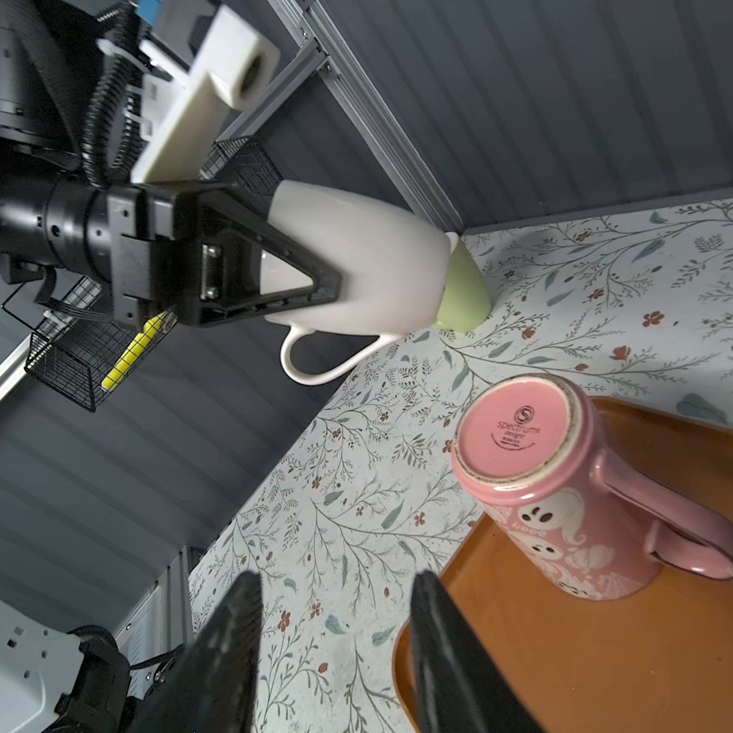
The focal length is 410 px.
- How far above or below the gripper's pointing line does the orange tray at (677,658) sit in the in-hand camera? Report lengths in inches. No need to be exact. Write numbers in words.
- down by six inches
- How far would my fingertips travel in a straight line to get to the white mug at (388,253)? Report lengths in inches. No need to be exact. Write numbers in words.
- six inches
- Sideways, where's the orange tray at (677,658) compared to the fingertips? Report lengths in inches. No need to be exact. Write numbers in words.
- right by seven inches
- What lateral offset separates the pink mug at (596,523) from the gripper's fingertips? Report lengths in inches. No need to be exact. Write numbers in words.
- right by six inches
